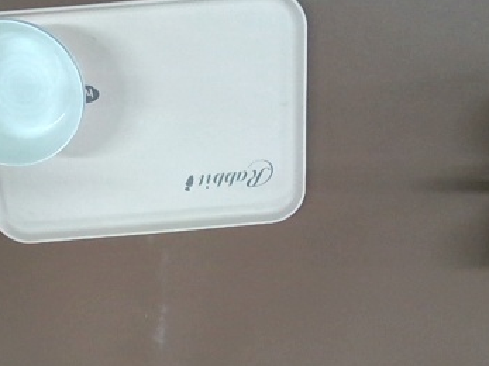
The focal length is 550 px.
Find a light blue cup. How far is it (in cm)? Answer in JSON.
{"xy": [7, 82], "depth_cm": 47.6}
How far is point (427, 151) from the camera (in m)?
0.531
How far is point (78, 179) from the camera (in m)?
0.529
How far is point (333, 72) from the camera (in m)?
0.500
